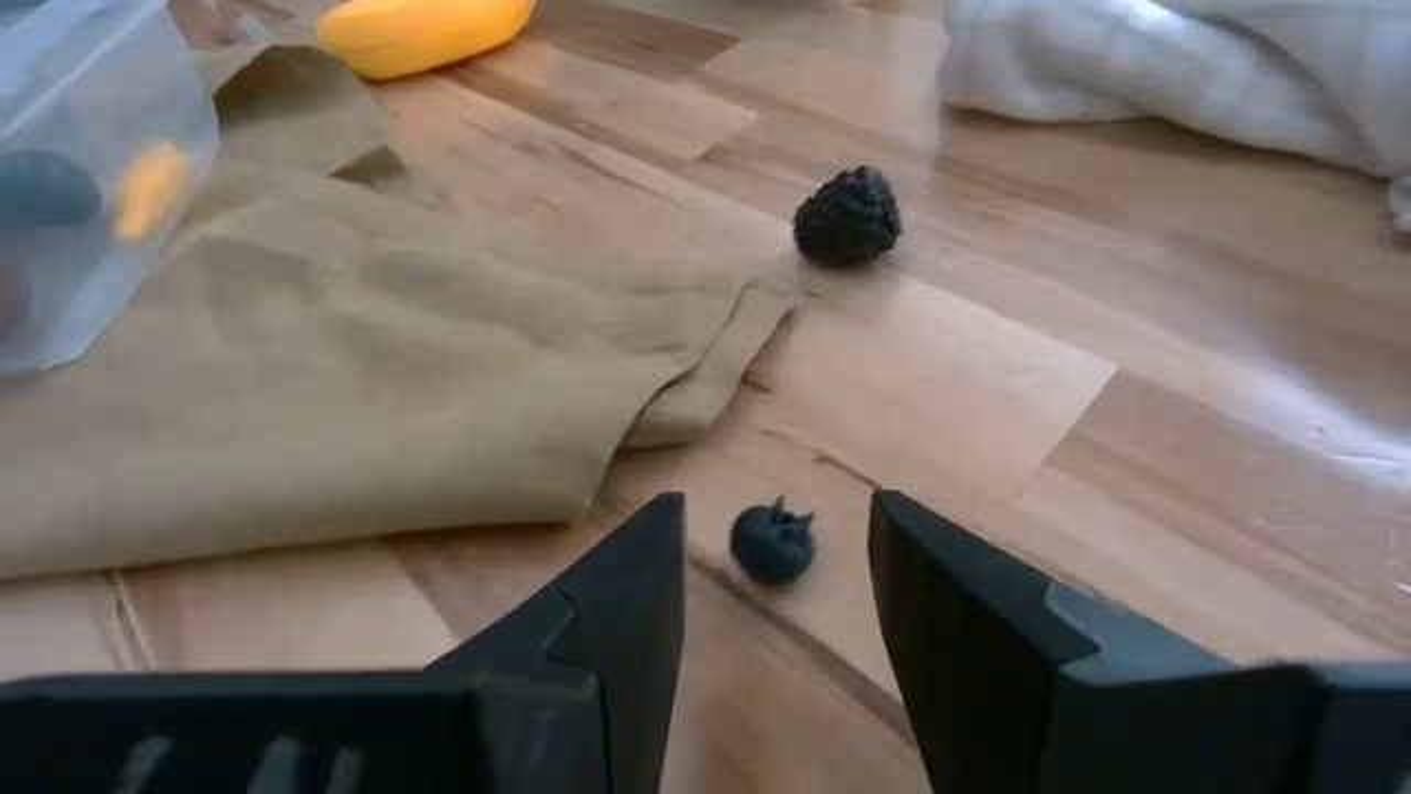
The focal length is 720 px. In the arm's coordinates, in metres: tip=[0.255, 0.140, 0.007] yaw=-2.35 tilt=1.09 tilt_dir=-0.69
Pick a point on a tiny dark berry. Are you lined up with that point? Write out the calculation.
Tiny dark berry: at (770, 541)
Spot straight below the gripper: (801, 586)
Offset right in the image ≈ -0.004 m
Offset up in the image ≈ 0.006 m
Image right, in the arm's axes = (cos(yaw), sin(yaw)) = (cos(-2.35), sin(-2.35)) = (-0.703, -0.711)
Image up, in the arm's axes = (-sin(yaw), cos(yaw)) = (0.711, -0.703)
Move = offset right * image right + offset up * image up = -0.004 * (-0.703, -0.711) + 0.006 * (0.711, -0.703) = (0.007, -0.001) m
New position = tip + move = (0.255, 0.140) + (0.007, -0.001) = (0.262, 0.139) m
Distance to move = sqrt(0.007^2 + (-0.001)^2) = 0.007 m
Lined up (within 0.02 m)? 0.007 < 0.02, so yes
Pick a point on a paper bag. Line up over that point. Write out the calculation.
Paper bag: at (331, 378)
Spot straight below the gripper: (801, 586)
Offset right in the image ≈ -0.113 m
Offset up in the image ≈ 0.065 m
Image right, in the arm's axes = (cos(yaw), sin(yaw)) = (cos(-2.35), sin(-2.35)) = (-0.703, -0.711)
Image up, in the arm's axes = (-sin(yaw), cos(yaw)) = (0.711, -0.703)
Move = offset right * image right + offset up * image up = -0.113 * (-0.703, -0.711) + 0.065 * (0.711, -0.703) = (0.126, 0.035) m
New position = tip + move = (0.255, 0.140) + (0.126, 0.035) = (0.381, 0.175) m
Distance to move = sqrt(0.126^2 + 0.035^2) = 0.131 m
Lined up before moving (within 0.02 m)? 0.131 >= 0.02, so no
